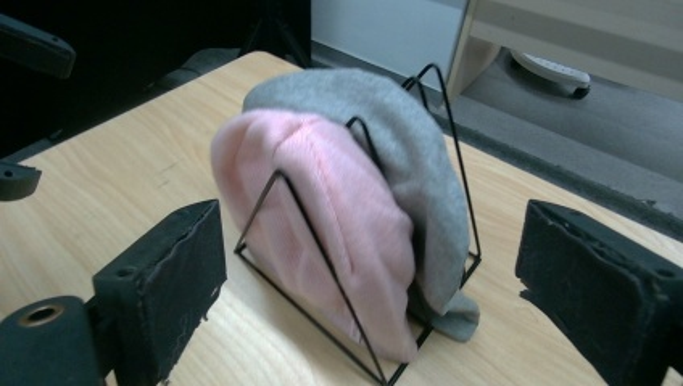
(1) Any idea how far point x=519, y=18 is from point x=398, y=47? Give it in m.
Solution: About 0.482 metres.
(2) Find the depth of point x=398, y=47. Give it in m.
Solution: About 1.495 metres.
(3) What depth does the camera see point x=519, y=18 at? Give it in m.
Solution: About 1.169 metres.
(4) What is the depth value of point x=530, y=182? Give it in m.
Solution: About 0.426 metres.
(5) Say which is nearer to the lens: point x=571, y=16 or point x=429, y=87.
Solution: Point x=571, y=16.
(6) Tell which is farther away: point x=247, y=190 or point x=416, y=73.
Solution: Point x=416, y=73.
